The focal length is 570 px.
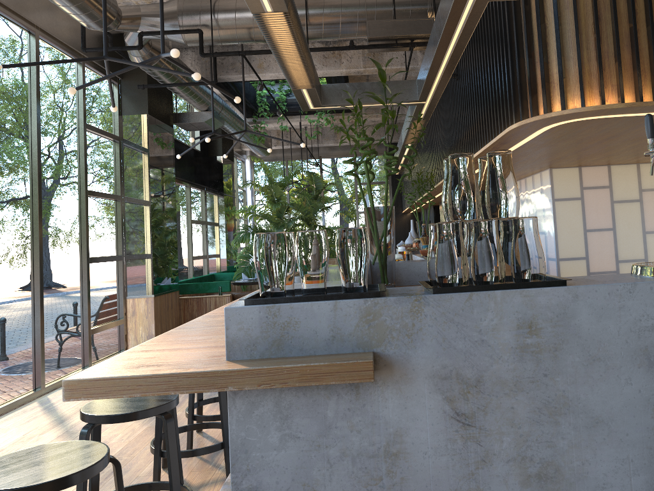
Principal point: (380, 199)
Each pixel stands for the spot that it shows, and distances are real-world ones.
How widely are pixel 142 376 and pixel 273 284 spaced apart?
1.37 feet

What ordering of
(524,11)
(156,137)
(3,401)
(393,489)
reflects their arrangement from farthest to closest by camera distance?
1. (156,137)
2. (3,401)
3. (524,11)
4. (393,489)

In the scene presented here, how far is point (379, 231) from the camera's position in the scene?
11.5 feet

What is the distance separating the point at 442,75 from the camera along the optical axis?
11.0ft

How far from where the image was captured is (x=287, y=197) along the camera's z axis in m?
16.0

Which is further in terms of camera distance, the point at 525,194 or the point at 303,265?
the point at 525,194

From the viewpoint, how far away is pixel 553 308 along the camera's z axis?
165 cm

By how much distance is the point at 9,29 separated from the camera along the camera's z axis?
5.57 metres

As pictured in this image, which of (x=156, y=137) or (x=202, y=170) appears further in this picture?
(x=202, y=170)

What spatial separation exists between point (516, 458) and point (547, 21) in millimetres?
2688

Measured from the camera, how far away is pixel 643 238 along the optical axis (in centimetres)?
621

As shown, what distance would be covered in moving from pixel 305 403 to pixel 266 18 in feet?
5.15

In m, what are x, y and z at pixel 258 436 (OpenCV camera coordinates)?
(-0.35, 0.67, 1.61)

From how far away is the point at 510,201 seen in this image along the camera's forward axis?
1.70 meters

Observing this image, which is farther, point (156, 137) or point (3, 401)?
point (156, 137)

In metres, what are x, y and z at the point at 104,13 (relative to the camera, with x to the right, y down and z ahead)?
(-2.12, -1.43, 4.34)

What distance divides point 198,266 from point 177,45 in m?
4.55

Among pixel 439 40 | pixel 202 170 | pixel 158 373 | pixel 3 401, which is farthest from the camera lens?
pixel 202 170

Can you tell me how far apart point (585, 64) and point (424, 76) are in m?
0.95

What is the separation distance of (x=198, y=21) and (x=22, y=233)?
2730 millimetres

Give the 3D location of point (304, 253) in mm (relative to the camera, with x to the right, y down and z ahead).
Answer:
(-233, 162, 1720)

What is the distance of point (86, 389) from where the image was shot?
1491 millimetres

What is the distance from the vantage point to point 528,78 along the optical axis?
3535mm
